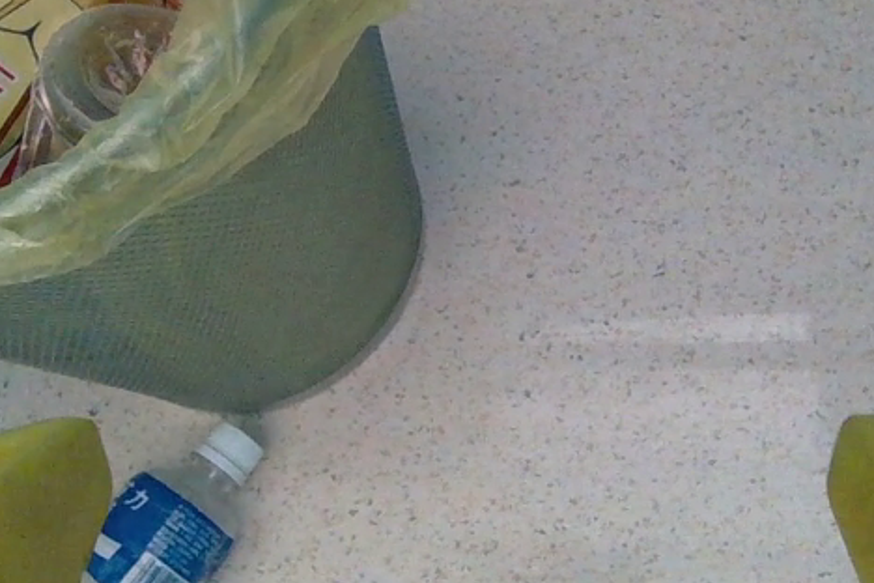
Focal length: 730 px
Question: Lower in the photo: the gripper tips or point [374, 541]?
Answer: In the photo, point [374, 541] appears lower than the gripper tips.

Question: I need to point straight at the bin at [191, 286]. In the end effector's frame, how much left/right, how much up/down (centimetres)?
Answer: Go 8.7 cm to the left and 6.2 cm down.

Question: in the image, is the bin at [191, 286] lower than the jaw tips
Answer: No.

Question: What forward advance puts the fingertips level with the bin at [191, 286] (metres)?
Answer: Approximately 0.129 m.

